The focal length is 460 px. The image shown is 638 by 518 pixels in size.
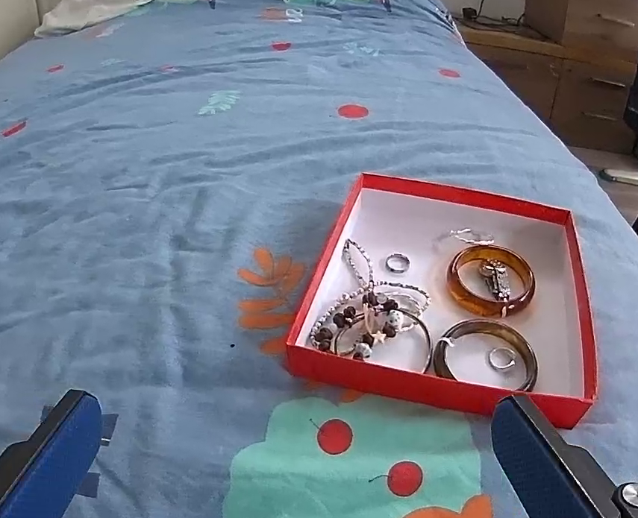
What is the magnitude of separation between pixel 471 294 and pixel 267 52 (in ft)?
2.390

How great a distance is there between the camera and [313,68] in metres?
0.794

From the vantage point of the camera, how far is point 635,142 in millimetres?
1652

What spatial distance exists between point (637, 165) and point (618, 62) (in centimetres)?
44.9

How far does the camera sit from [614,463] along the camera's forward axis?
0.756ft

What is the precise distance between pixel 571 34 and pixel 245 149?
5.098ft

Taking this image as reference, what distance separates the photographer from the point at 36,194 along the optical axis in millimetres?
471

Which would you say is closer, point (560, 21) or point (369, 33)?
point (369, 33)

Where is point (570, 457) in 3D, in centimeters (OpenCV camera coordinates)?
(5.0, 3.9, 7.5)

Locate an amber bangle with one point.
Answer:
(492, 282)

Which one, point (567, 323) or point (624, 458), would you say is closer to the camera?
point (624, 458)

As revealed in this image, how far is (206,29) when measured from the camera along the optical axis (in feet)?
3.477

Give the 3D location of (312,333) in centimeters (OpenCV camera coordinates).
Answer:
(-0.5, 5.4, 33.2)

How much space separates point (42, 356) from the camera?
0.308 meters

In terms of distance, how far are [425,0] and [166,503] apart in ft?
5.113

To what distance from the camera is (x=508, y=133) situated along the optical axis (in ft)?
1.936

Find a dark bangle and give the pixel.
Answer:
(484, 357)

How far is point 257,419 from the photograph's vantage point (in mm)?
280

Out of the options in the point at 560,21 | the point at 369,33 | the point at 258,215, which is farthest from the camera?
the point at 560,21
